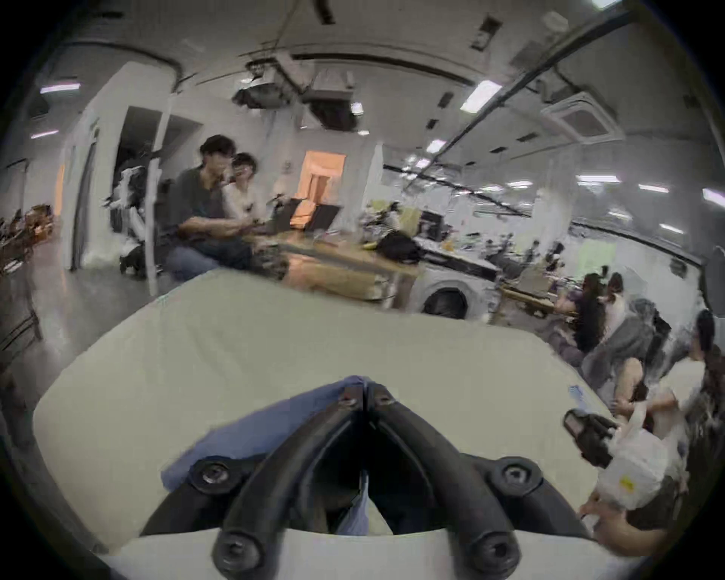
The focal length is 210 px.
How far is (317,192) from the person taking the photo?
5611 mm

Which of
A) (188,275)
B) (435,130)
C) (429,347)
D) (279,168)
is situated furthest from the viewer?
(435,130)

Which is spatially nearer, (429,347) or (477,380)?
(477,380)

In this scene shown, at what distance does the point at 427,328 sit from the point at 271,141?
6081mm

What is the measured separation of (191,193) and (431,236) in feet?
24.407

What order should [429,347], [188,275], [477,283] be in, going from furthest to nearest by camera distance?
1. [477,283]
2. [188,275]
3. [429,347]

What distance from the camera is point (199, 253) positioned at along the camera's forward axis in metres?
1.011

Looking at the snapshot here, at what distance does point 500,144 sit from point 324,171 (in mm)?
6575

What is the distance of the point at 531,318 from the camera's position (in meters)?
3.206

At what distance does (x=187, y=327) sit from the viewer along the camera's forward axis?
0.509 metres

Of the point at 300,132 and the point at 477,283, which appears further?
the point at 300,132

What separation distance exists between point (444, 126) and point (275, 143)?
564.7 cm

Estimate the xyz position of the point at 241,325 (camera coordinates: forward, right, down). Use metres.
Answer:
(0.612, -0.386, 0.111)

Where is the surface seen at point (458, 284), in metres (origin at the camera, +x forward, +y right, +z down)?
(1.314, 0.621, -0.042)

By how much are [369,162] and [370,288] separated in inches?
202.27

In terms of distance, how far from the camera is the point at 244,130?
12.357 feet

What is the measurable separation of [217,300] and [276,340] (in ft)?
1.065

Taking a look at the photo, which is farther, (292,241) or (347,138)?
(347,138)

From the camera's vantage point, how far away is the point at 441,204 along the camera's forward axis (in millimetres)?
7278

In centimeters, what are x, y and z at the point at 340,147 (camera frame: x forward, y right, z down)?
(510.8, -61.1, -397.6)

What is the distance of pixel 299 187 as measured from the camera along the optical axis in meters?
5.529

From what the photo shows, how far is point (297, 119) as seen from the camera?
4.513 meters

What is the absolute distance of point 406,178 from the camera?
274.61 inches
